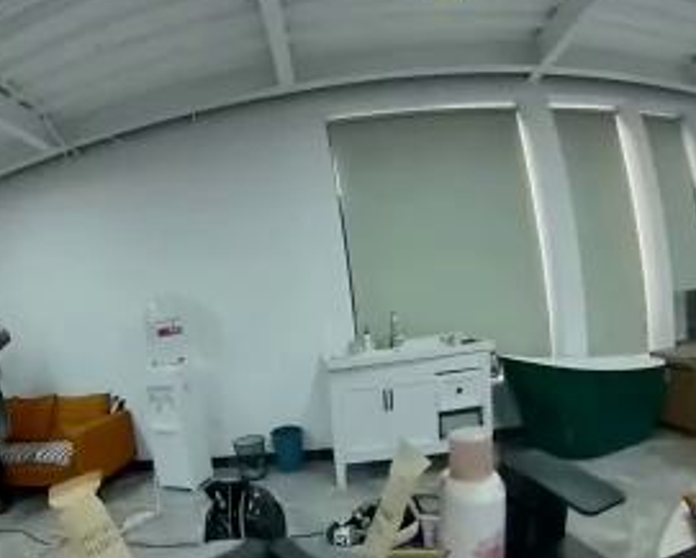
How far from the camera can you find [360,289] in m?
2.90

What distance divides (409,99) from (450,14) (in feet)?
2.36

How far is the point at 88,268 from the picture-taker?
106.94 inches

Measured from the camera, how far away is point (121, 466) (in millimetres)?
2366

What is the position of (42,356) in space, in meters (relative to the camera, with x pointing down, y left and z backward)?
(0.574, 2.569, -2.604)

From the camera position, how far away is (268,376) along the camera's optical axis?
2.73 metres

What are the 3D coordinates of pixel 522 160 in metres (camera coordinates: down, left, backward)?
(-0.978, -1.427, -3.151)

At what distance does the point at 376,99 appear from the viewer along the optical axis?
9.950 ft

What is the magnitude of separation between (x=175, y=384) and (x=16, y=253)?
2.04m

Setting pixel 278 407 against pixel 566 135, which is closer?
pixel 278 407

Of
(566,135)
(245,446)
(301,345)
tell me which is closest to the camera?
(245,446)

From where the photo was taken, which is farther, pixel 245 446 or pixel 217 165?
pixel 217 165

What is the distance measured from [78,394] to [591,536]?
11.716 feet

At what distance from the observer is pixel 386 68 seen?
2.78 m

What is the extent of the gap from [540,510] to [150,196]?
3.18 m

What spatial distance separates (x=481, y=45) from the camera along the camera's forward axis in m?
2.84

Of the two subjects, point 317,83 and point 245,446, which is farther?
point 317,83

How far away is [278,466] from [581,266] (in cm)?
286.0

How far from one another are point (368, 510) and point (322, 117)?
8.881ft

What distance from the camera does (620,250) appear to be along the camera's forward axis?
311.3 cm

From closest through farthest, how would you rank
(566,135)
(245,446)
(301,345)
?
(245,446), (301,345), (566,135)

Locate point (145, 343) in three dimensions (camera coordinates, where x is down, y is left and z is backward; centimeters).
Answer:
(46.4, 155.6, -268.9)

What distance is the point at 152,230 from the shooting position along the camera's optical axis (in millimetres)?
2788
